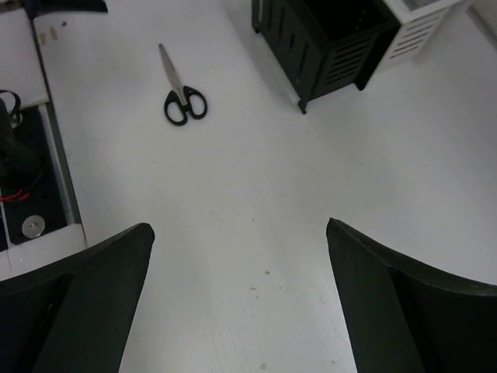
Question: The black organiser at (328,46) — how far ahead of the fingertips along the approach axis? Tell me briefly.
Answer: Estimated 260 millimeters.

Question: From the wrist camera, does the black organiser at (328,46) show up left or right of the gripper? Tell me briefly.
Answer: Should be right.

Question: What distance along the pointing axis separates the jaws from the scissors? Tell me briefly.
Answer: About 324 millimeters along the axis.

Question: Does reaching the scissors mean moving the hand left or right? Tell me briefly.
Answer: Left.

